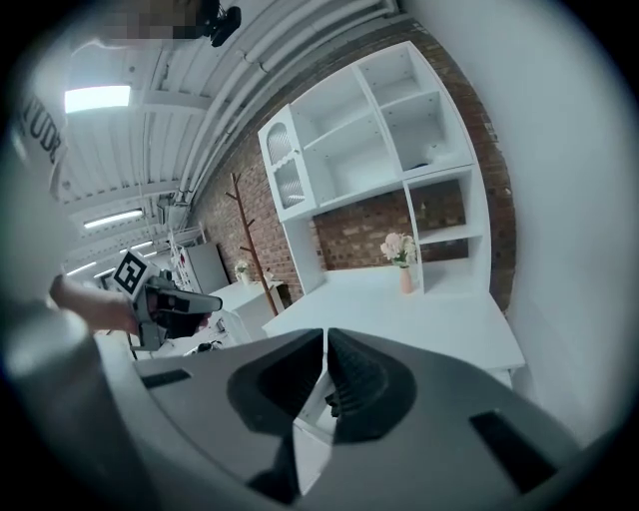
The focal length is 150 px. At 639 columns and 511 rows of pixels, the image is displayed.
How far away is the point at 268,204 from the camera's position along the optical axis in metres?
1.367

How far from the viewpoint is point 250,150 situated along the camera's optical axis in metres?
1.308

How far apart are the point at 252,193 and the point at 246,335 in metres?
1.434

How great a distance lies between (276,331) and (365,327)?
41.8cm

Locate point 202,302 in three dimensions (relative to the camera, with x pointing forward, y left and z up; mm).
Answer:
(191, 194, -75)

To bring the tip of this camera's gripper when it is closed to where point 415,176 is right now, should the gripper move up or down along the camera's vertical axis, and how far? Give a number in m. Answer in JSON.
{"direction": "up", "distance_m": 0.349}

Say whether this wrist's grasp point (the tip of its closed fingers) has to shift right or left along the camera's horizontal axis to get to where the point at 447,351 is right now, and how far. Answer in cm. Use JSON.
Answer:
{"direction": "right", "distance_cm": 34.8}

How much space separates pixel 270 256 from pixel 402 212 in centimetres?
133.2

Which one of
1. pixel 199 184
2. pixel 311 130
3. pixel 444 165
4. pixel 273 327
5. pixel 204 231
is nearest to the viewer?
pixel 444 165

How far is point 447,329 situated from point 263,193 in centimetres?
165.2

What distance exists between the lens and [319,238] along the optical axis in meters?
1.167

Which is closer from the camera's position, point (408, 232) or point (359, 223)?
point (408, 232)

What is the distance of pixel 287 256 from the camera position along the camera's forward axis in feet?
4.695

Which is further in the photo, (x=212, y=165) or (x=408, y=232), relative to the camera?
(x=212, y=165)

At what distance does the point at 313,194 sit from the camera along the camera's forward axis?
2.342 ft

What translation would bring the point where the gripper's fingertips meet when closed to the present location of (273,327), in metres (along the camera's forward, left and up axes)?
(0.581, 0.259, -0.310)

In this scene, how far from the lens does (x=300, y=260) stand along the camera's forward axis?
0.981m

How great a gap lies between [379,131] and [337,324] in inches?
37.56

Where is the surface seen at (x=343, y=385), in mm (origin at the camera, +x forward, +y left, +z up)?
(81, -11, -86)

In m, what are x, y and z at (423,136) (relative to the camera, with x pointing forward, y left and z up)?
(0.550, -0.477, 0.584)

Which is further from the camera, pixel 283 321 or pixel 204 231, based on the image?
pixel 204 231

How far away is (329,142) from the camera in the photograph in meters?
0.658

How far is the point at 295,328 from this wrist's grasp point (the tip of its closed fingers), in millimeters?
627

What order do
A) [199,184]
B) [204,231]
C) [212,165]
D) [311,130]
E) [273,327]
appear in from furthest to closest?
[204,231], [199,184], [212,165], [311,130], [273,327]

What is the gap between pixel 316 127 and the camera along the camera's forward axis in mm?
803

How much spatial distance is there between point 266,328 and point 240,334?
38.58 inches

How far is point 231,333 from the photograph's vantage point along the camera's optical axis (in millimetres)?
1621
